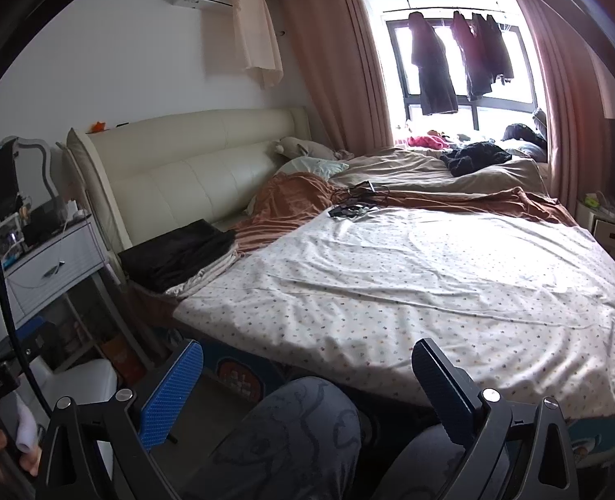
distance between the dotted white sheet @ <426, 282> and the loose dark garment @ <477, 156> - 1132 millimetres.
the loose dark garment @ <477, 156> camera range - 1140 millimetres.
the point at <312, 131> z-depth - 1952 millimetres.
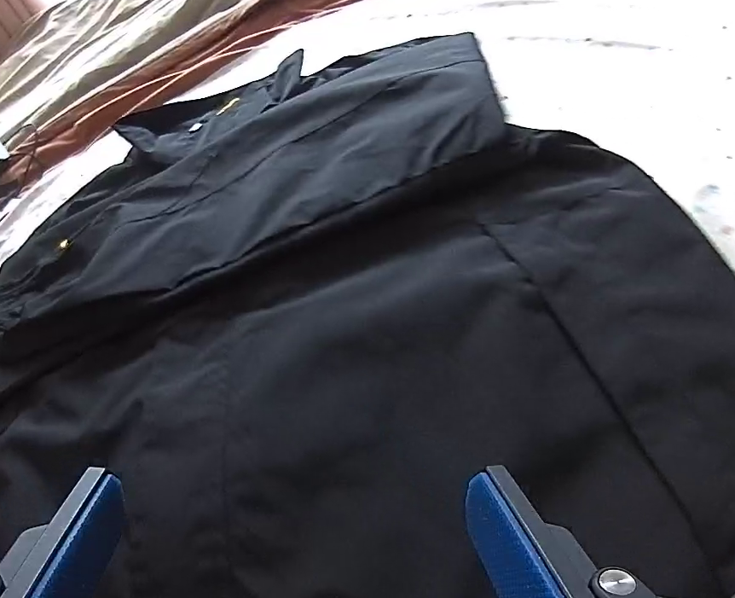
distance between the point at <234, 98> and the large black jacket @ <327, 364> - 429 millimetres.
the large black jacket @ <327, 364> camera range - 250 millimetres.
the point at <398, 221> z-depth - 309 millimetres.
